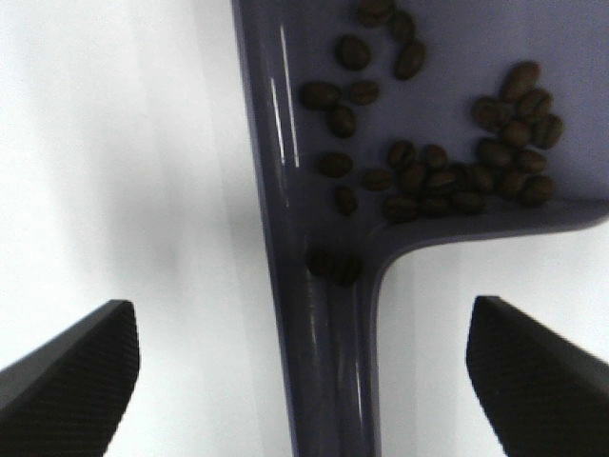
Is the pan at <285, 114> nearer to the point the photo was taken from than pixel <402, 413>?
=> yep
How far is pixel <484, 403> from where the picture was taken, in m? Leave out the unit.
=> 0.113
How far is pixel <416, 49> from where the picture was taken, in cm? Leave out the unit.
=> 13.4
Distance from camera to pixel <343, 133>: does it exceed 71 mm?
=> yep
